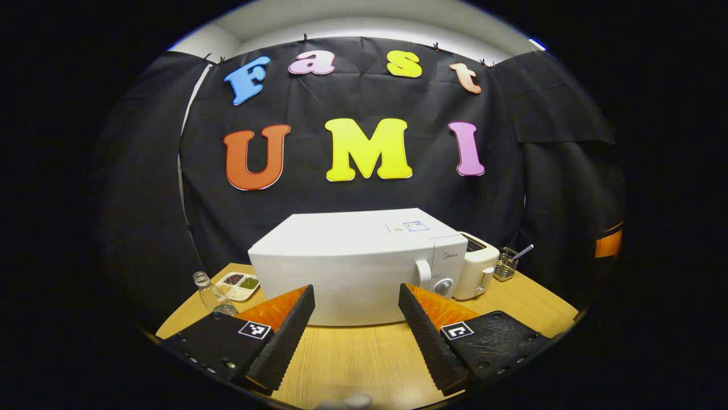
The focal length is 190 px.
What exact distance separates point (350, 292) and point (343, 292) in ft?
0.043

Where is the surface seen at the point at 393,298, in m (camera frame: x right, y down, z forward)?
(0.058, 0.192, 0.300)

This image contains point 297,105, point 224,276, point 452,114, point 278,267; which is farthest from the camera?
point 452,114

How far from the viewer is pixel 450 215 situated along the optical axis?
0.741 m

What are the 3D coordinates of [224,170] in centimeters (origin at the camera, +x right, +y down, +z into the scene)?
(-57.2, -17.7, 58.1)

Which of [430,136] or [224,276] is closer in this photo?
[224,276]

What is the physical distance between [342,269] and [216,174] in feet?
2.339

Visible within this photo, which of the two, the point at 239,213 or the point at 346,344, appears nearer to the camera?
the point at 346,344

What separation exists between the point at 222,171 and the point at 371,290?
0.749m

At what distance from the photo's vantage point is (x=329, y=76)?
0.591 m

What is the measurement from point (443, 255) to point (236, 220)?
0.747m

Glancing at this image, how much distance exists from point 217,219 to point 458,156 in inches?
43.50

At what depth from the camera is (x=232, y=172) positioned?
592mm

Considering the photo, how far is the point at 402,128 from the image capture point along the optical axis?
0.677 meters

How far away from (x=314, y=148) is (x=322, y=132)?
0.079 m

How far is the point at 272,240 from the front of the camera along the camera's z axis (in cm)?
30.9

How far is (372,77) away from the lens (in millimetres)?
616

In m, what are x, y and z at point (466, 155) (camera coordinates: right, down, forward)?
(0.469, -0.269, 0.695)

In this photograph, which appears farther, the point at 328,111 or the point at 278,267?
the point at 328,111

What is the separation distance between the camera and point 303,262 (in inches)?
10.30

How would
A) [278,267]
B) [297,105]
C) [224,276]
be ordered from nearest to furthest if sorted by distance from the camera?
[278,267] < [224,276] < [297,105]

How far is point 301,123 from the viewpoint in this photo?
0.623m

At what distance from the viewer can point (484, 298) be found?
36.9 centimetres
